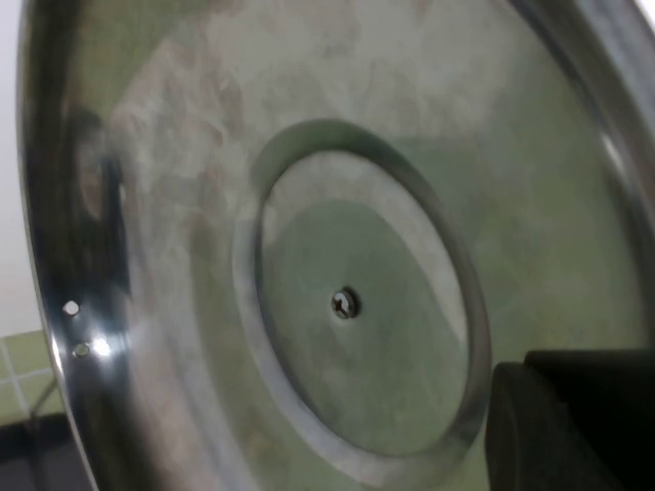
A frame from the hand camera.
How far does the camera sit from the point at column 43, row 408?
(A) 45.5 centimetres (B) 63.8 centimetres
A
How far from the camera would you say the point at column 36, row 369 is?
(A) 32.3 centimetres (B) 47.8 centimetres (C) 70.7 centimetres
B
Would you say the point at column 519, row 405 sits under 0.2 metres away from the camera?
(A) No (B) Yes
B
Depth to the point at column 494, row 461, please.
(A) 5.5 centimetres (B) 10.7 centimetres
B
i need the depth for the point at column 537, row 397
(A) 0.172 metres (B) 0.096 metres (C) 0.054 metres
B
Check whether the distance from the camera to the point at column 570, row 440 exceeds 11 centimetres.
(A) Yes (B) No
B
